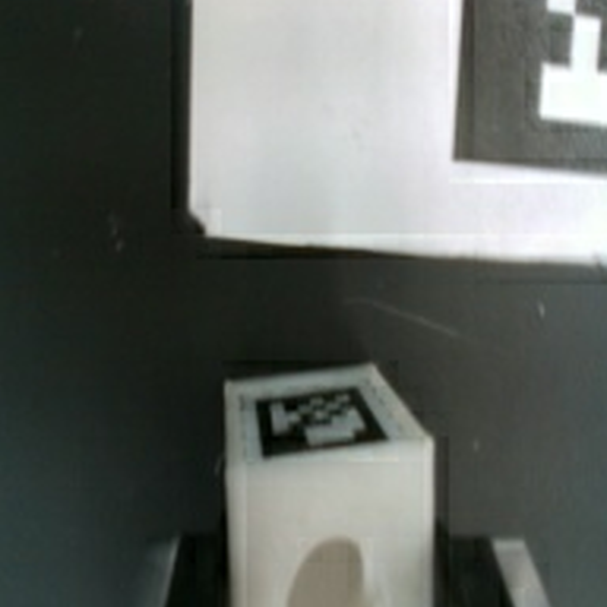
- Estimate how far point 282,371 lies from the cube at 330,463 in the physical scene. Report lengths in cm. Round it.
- 3 centimetres
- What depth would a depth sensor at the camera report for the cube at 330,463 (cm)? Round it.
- 7 centimetres
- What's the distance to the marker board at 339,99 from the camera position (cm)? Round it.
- 10 centimetres
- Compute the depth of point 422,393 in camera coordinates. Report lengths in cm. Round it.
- 10 centimetres
